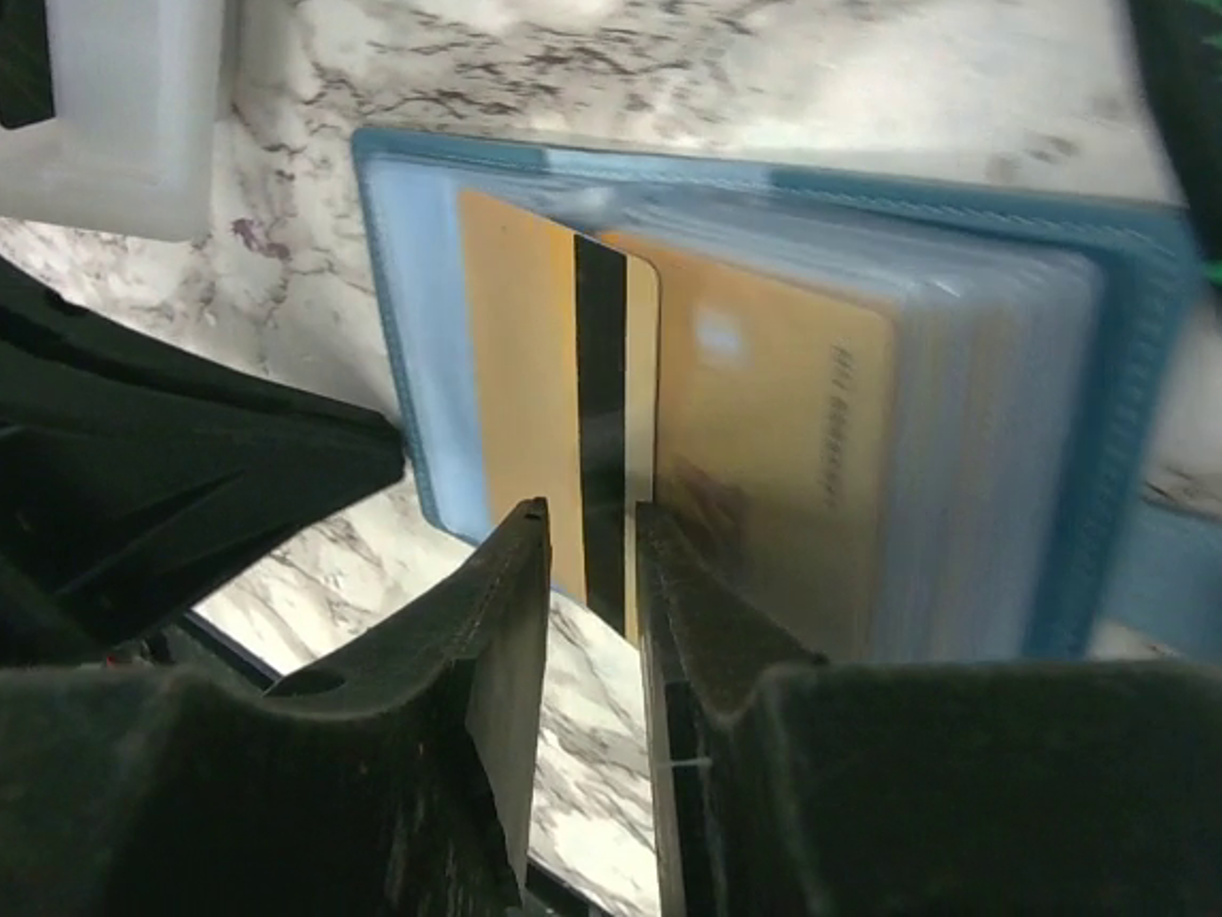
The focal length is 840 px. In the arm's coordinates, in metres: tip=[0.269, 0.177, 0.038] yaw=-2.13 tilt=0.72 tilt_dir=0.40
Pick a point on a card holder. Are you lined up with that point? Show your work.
Card holder: pixel (412, 171)
Where the gripper would land if lowered straight down: (616, 502)
Offset right in the picture ≈ -0.062 m
Offset up in the picture ≈ 0.051 m
Picture right, in the arm's axes = (cos(yaw), sin(yaw)) = (cos(-2.13), sin(-2.13)) = (-0.531, -0.848)
Picture up, in the arm's axes = (-sin(yaw), cos(yaw)) = (0.848, -0.531)
Move = offset right * picture right + offset up * picture up = -0.062 * (-0.531, -0.848) + 0.051 * (0.848, -0.531) = (0.076, 0.025) m
Target = tip + move = (0.269, 0.177) + (0.076, 0.025) = (0.345, 0.202) m
Length of the move = sqrt(0.076^2 + 0.025^2) = 0.080 m
Lined up (within 0.02 m)? 0.080 >= 0.02, so no
